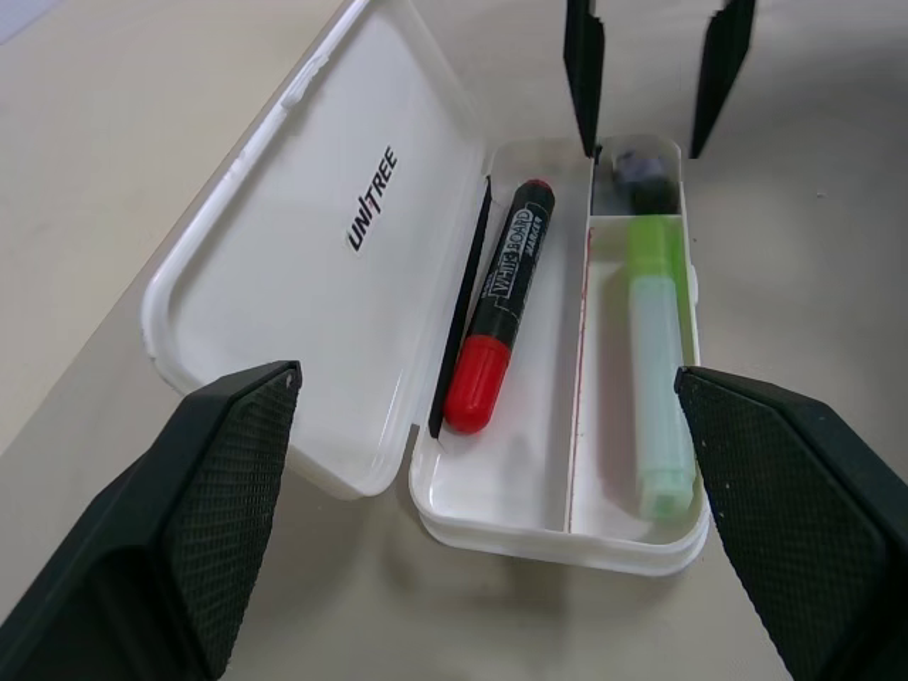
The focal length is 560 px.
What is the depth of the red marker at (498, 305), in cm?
20.4
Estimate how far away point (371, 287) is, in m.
0.192
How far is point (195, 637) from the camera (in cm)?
6.3
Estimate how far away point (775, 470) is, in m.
0.072
